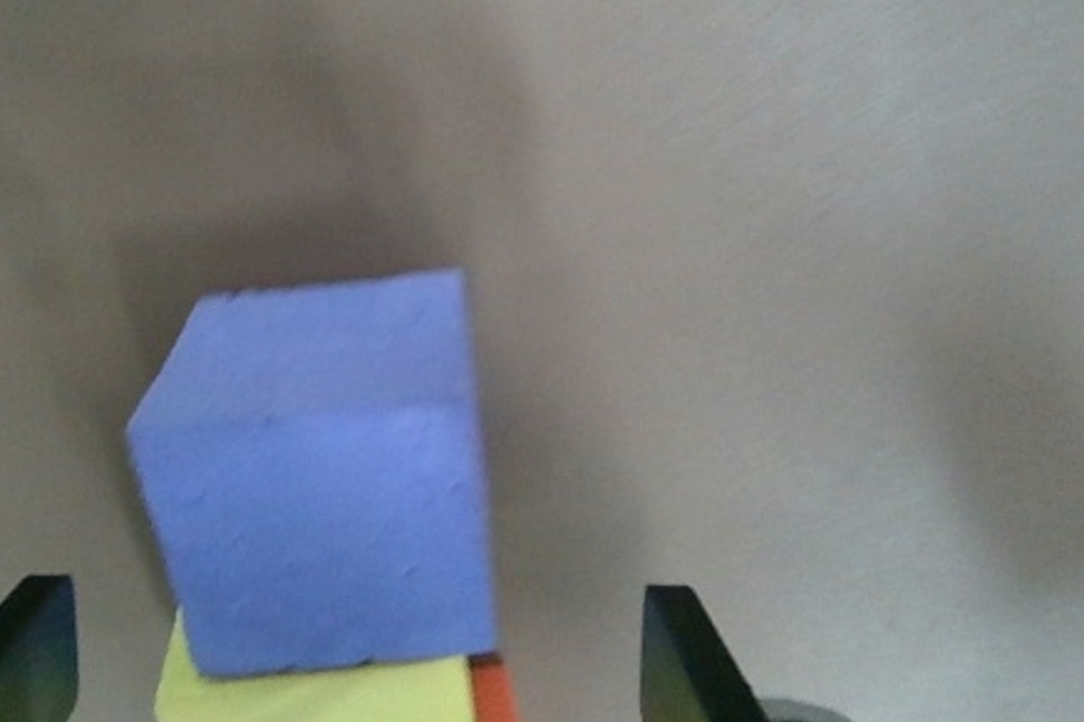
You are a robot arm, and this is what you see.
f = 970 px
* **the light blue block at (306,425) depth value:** 163 mm
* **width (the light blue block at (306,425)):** 61 mm
